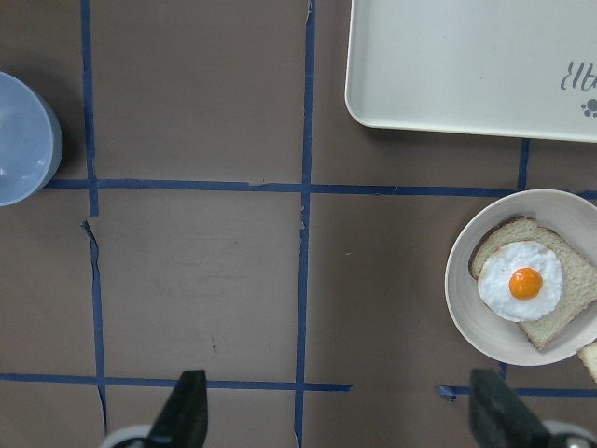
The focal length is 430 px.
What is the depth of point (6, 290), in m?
0.505
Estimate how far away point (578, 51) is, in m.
0.459
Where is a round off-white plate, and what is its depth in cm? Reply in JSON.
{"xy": [562, 212], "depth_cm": 47.4}
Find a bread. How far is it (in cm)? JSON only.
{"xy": [579, 291], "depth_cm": 47.7}
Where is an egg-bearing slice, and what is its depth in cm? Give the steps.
Location: (520, 277)
Edge pixels: (478, 281), (562, 281)
Apparent size = 562 − 478 = 84 px
Physical size ≈ 9.2 cm
Depth = focal length × physical size / apparent size = 430 × 9.2 / 84 = 47.1 cm
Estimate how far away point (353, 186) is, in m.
0.484
